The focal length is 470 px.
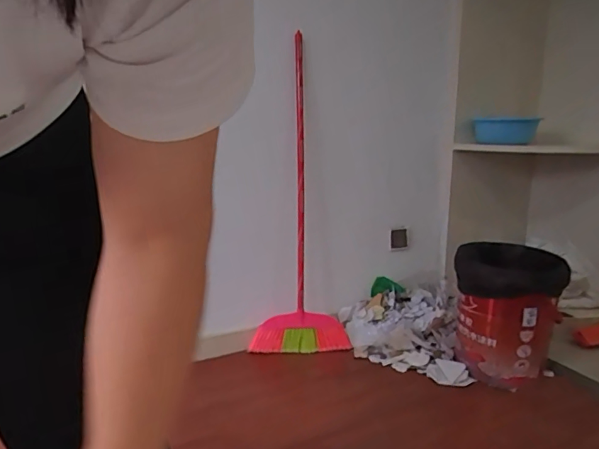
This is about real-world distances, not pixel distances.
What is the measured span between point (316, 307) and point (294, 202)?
0.436 meters

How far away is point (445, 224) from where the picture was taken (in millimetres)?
1844

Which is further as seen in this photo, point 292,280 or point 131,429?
point 292,280

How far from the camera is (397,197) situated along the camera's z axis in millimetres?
1818

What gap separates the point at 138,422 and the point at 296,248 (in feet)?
4.192

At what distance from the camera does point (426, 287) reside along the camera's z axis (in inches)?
69.71

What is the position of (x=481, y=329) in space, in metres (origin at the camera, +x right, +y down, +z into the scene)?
(0.544, 0.315, 1.411)

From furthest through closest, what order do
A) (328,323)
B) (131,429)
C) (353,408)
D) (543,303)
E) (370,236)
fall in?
(370,236), (328,323), (353,408), (543,303), (131,429)

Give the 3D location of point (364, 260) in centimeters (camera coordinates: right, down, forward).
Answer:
(25.2, 13.7, 182.6)

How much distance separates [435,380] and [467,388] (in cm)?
9.6

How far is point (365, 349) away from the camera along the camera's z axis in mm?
1613

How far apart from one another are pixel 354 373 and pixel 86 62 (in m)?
1.453

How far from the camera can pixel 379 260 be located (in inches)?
71.86

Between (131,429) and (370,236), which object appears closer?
(131,429)

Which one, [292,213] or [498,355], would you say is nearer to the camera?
[498,355]

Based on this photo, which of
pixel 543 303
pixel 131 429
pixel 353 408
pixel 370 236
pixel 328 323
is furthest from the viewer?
pixel 370 236

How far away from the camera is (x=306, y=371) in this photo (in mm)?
1599

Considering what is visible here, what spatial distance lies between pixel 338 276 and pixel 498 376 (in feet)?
2.122

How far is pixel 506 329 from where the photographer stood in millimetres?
1386

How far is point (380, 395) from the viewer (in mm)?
1482

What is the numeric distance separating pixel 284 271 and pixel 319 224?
273 millimetres

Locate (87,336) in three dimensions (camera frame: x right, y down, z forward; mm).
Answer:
(-159, 84, 354)

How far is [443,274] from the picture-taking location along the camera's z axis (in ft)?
5.826
